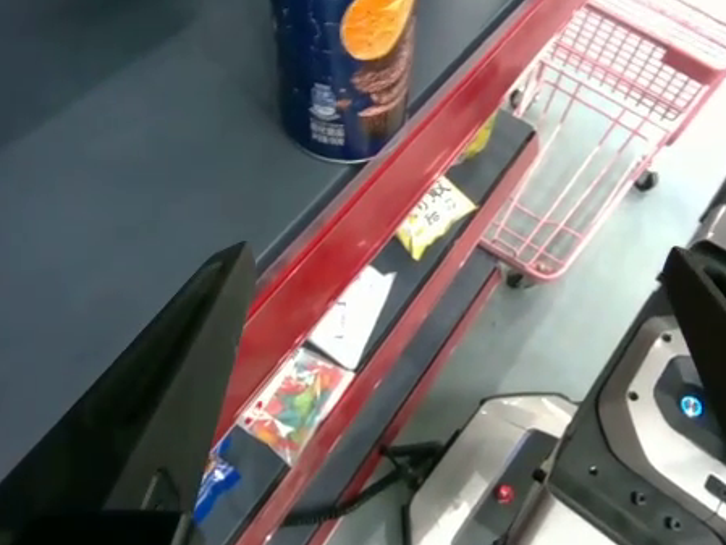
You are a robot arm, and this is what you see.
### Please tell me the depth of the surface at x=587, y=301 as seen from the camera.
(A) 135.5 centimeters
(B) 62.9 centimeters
(A)

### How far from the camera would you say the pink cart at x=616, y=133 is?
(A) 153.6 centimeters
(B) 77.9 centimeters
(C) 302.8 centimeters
(A)

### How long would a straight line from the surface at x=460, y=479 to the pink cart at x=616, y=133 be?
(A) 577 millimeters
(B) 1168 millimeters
(B)

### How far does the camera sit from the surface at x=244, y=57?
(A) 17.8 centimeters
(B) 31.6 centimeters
(B)

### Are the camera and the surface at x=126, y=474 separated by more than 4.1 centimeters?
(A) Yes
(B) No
(A)

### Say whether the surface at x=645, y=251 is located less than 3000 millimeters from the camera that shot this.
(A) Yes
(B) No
(A)

